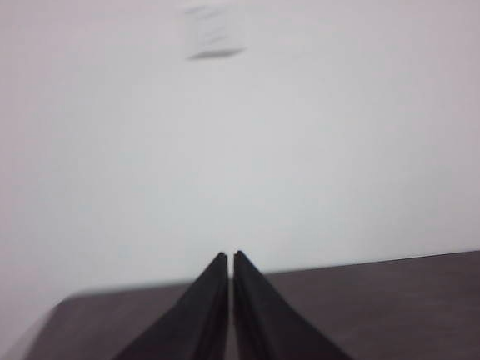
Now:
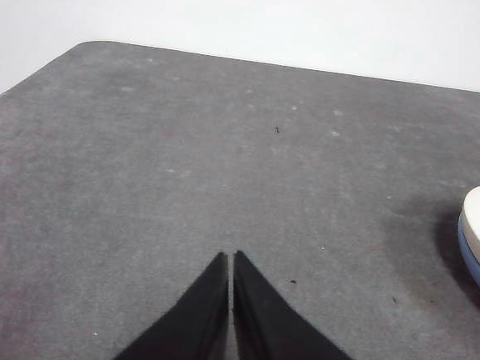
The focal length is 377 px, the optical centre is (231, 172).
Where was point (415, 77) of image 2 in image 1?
[346, 262]
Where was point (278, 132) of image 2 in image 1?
out of view
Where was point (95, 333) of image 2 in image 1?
out of view
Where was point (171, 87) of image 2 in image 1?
hidden
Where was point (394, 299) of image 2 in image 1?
out of view
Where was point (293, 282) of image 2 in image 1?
out of view
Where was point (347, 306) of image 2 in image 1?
out of view
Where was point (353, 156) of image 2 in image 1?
out of view
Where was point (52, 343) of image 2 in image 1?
out of view
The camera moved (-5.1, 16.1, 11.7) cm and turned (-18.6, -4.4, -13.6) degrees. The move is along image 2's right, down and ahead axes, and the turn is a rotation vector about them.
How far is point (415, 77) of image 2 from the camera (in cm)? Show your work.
In image 1: (346, 262)
Lens distortion: small
Without the rotation = (346, 262) rotated by (18.6, 4.4, 13.6) degrees = (364, 167)
Disparity in y = 167 - 77 = 90 px
Pixels from centre = 167 - 172 = -5 px
Depth = (focal length * move down - pixels from centre * move ahead) / disparity = (377 * 16.1 - (-5) * 11.7) / 90 = (6069.7 - (-58.5)) / 90 = 6128.2 / 90 = 68.1 cm
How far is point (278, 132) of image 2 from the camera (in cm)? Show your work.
In image 1: out of view, so can't triangulate
Depth by eye: about 46.9 cm
